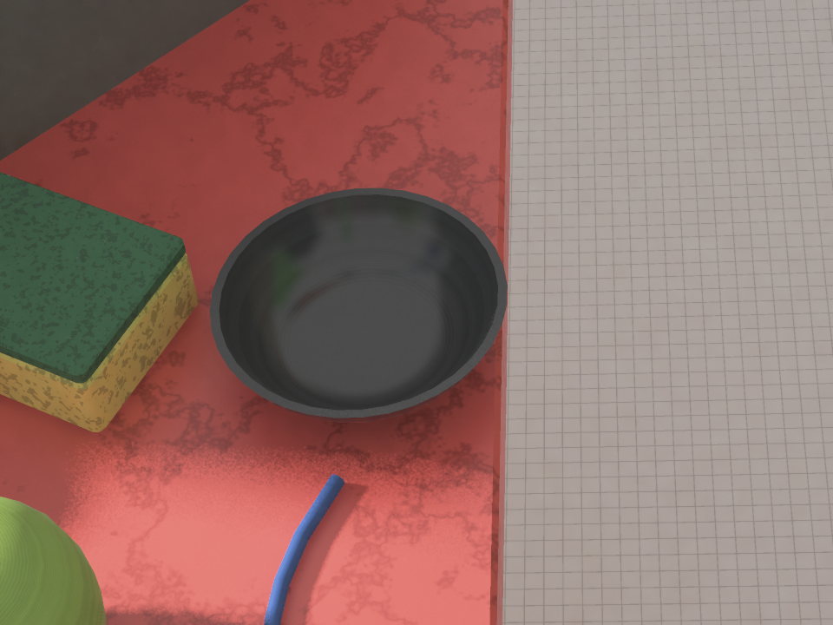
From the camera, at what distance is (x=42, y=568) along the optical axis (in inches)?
23.42

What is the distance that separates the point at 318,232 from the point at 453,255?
1.83 inches

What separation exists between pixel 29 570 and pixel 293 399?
124mm

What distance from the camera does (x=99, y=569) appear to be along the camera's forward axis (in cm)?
66.8

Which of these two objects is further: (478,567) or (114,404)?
(114,404)

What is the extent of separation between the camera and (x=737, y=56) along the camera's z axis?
72.53 inches

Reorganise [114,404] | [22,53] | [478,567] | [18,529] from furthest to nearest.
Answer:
[22,53], [114,404], [478,567], [18,529]

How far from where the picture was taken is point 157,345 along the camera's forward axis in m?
0.714

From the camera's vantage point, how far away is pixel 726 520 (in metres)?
1.548

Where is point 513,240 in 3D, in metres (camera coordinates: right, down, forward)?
(0.077, -0.057, 1.733)

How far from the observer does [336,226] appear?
0.727m

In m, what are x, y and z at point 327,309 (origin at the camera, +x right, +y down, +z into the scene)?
(-0.029, -0.001, 0.721)

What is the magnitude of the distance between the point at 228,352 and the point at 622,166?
112.0 centimetres

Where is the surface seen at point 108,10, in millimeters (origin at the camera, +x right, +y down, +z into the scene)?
(-110, -107, 779)

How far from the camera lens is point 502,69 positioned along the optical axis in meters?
0.792

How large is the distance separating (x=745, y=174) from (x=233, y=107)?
102.1 centimetres

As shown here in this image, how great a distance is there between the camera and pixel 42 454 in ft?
2.291

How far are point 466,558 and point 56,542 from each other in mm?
127

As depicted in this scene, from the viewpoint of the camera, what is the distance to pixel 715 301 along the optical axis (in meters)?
1.676

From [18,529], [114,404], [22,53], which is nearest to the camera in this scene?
[18,529]

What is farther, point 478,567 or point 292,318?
point 292,318

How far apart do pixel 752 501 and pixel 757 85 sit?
418 millimetres
